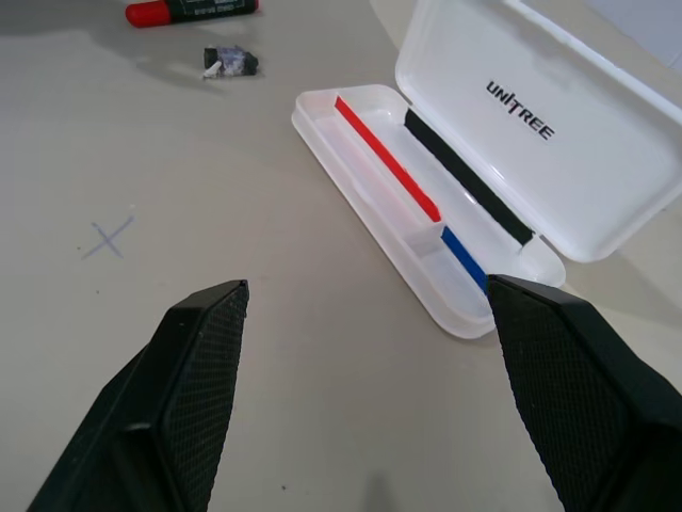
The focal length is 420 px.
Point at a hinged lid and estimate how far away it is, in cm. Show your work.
Location: (569, 138)
Edges: (482, 177), (589, 49)
Span in the image = sqrt((589 - 482)^2 + (177 - 49)^2) = 167 px
True span ≈ 8.6 cm
Depth = focal length * true span / span in the image = 420 * 8.6 / 167 = 21.6 cm
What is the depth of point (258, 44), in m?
0.356
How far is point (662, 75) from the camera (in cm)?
48.8
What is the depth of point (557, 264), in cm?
23.3
